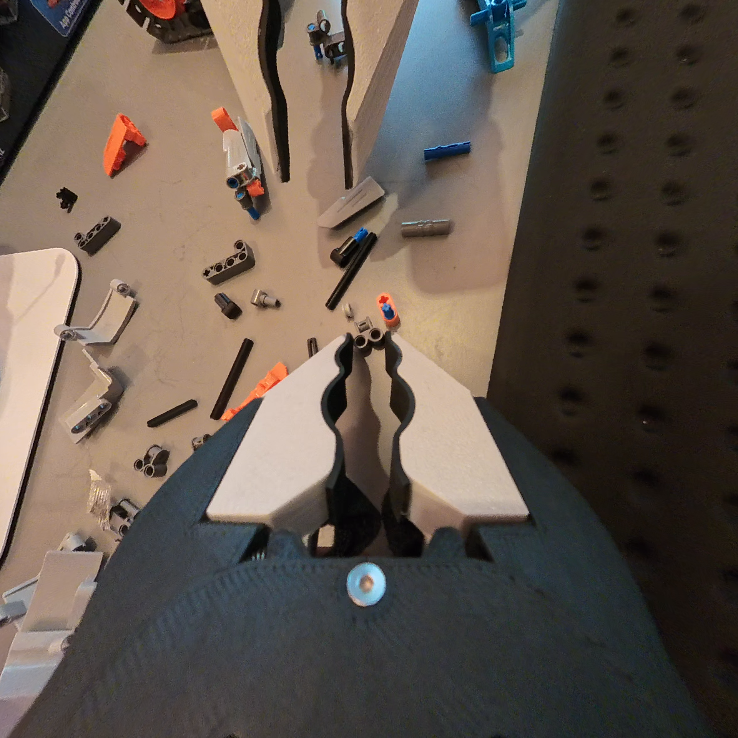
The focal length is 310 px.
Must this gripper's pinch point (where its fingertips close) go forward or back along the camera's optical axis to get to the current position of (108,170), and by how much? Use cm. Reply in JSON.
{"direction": "forward", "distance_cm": 8.2}

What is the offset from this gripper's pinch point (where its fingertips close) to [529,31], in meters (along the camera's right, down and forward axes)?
(0.090, -0.173, 0.021)

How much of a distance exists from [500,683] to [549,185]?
0.162 meters

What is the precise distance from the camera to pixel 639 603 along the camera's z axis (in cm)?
5.0

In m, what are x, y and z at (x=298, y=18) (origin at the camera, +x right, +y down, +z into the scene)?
(-0.051, -0.253, 0.223)

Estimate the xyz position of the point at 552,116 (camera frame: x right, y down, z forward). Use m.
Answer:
(0.083, -0.114, 0.140)

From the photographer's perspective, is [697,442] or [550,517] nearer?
[550,517]

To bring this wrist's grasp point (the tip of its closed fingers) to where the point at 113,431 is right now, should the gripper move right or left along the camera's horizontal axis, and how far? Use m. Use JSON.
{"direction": "left", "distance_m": 0.152}

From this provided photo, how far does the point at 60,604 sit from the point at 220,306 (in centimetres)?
17.2

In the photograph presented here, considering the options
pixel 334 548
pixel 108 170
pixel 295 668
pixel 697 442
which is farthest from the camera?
pixel 108 170

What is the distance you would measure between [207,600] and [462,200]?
0.600 feet

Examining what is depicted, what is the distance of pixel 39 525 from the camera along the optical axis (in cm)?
18.3

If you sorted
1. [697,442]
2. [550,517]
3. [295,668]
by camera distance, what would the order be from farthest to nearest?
[697,442]
[550,517]
[295,668]

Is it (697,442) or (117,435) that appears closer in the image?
(697,442)

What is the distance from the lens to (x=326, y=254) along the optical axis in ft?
0.574

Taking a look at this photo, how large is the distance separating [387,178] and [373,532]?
0.185 metres

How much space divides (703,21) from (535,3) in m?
0.092

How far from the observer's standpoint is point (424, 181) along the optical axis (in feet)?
0.556

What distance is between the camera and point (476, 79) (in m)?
0.175

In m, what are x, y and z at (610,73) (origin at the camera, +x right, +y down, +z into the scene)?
(0.104, -0.126, 0.132)

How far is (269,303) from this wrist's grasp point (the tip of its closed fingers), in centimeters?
6.2

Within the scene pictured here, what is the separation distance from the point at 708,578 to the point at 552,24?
26.4 cm

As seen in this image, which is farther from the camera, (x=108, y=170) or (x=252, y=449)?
(x=108, y=170)

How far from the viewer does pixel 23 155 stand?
0.901ft

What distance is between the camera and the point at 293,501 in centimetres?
6.5

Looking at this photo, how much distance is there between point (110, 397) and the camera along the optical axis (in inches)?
7.26

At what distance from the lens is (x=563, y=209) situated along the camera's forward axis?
0.126 metres
